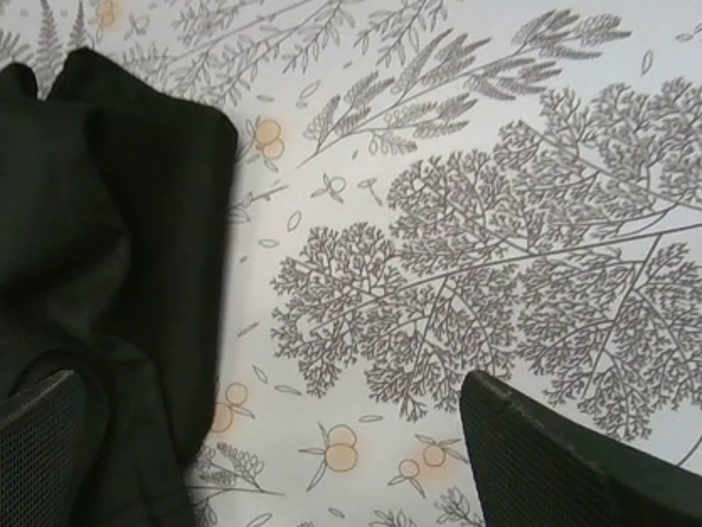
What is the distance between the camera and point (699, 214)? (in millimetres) Roughly 199 mm.
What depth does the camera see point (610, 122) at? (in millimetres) Depth: 212 mm.
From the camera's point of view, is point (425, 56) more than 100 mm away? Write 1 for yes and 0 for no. 1
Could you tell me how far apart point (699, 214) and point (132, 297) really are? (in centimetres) About 18.4 cm apart.
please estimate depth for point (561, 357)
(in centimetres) Maybe 20.1 cm.
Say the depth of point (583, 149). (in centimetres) It's roughly 21.3 cm from the lens.
